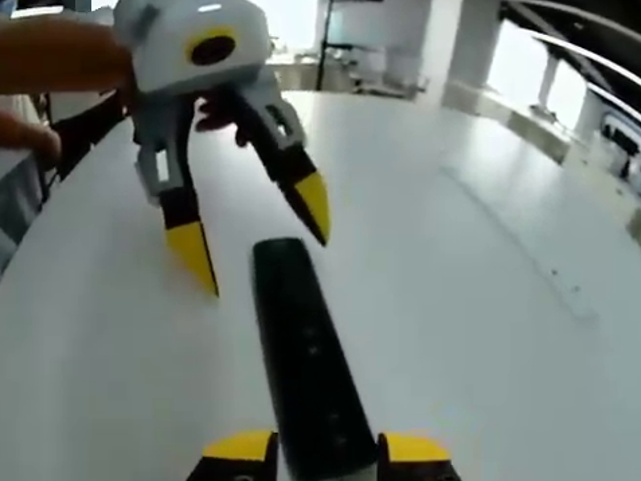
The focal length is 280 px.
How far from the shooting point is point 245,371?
0.135 meters

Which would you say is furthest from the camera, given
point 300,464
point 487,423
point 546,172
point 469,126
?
point 469,126

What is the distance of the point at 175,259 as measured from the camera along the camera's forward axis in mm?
194

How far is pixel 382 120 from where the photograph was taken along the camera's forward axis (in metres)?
0.512

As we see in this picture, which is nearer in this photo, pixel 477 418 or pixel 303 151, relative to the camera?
pixel 477 418

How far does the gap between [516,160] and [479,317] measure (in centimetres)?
51.2

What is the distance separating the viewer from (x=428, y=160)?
377 millimetres

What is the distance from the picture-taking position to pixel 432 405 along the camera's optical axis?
12.6 cm

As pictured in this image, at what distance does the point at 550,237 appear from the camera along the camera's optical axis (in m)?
0.277

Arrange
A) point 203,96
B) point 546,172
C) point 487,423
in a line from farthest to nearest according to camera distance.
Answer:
point 546,172 → point 203,96 → point 487,423

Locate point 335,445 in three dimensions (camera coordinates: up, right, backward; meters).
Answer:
(-0.086, 0.006, -0.097)

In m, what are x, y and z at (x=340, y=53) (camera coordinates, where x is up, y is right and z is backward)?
(1.345, 0.131, -1.696)

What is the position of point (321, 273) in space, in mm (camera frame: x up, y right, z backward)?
(-22, 1, -193)

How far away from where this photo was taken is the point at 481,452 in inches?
4.03

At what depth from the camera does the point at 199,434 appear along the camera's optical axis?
105mm

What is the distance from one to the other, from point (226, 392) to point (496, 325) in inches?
7.17

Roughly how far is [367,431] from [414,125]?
0.552 meters

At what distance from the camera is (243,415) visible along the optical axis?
0.381 ft

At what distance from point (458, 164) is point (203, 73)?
0.375 metres

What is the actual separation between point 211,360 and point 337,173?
0.766 ft

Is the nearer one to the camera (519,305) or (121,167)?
(519,305)

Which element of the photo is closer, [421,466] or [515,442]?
[421,466]

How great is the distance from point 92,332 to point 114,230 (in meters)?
0.114
